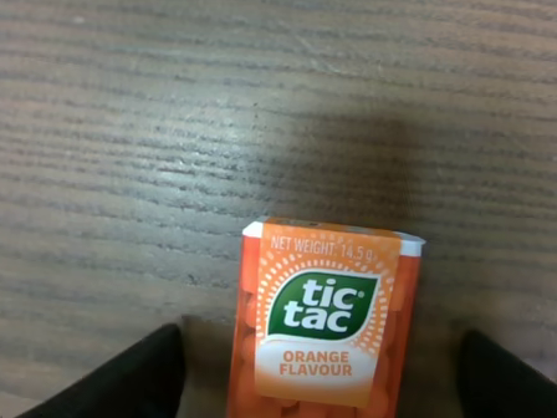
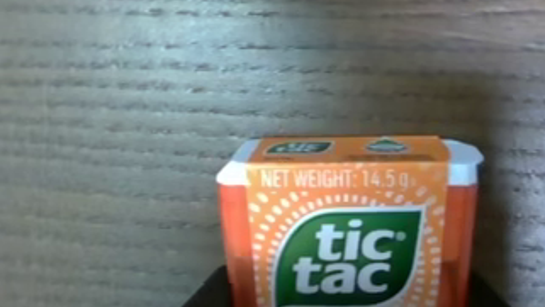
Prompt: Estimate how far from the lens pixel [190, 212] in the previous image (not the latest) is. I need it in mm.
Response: ~99mm

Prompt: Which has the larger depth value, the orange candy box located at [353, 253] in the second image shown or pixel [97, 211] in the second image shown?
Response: pixel [97, 211] in the second image shown

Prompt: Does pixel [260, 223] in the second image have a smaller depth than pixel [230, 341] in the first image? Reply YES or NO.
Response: YES

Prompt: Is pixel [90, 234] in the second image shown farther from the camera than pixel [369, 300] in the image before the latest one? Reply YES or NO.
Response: YES

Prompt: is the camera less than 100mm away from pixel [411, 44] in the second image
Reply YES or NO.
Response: YES

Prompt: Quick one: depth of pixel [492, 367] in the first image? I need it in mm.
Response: ~75mm

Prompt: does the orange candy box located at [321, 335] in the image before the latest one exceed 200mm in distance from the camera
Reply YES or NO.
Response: NO

